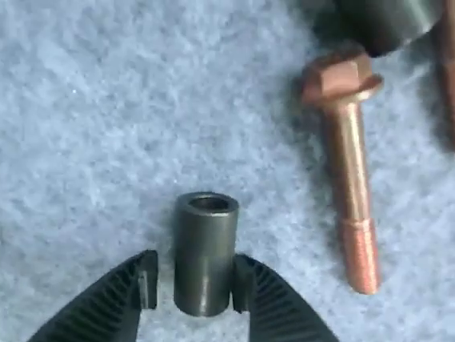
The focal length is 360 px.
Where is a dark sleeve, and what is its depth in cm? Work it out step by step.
Pixel: (206, 235)
Endpoints: (196, 316), (208, 191)
Span in the image = √((208 − 196)² + (316 − 191)²) = 126 px
Physical span ≈ 3.6 cm
Depth = focal length × physical span / span in the image = 360 × 3.6 / 126 = 10.3 cm
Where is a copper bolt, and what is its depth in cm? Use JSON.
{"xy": [350, 171], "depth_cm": 9.5}
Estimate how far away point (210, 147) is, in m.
0.099
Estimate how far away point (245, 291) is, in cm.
10.1
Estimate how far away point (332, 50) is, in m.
0.091
